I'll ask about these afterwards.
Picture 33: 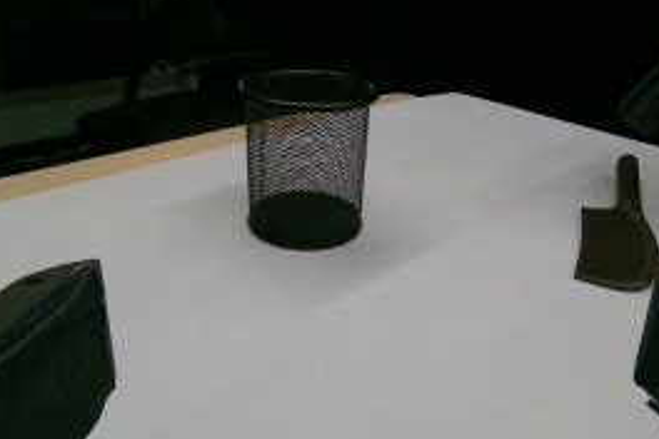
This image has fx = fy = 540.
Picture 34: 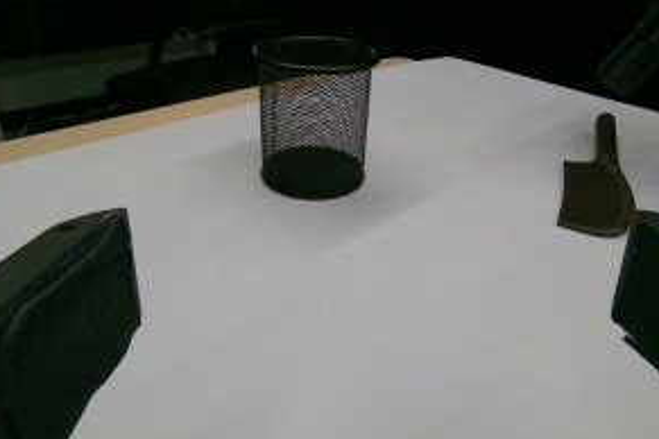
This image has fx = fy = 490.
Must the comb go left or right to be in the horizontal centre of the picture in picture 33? Left
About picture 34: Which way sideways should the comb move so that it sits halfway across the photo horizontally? Left
